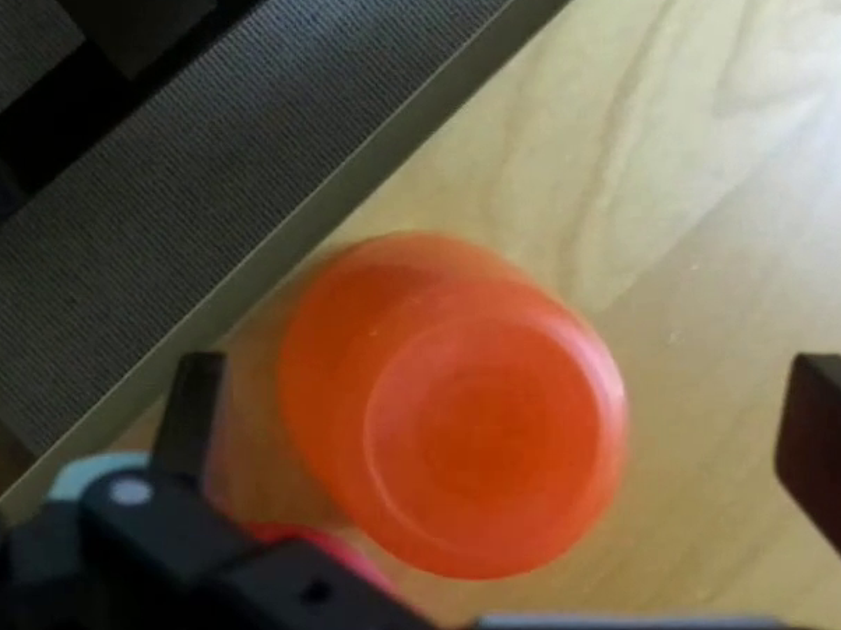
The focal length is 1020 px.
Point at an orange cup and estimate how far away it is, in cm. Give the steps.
Location: (446, 373)
Endpoints: (358, 525), (539, 289)
Size in pixels = √((539 - 358)² + (525 - 289)²) = 297 px
Actual size ≈ 5.4 cm
Distance from the camera = focal length · actual size / size in pixels = 1020 · 5.4 / 297 = 18.5 cm
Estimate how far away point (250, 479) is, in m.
0.27
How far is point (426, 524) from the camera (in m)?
0.18
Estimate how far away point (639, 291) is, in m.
0.27
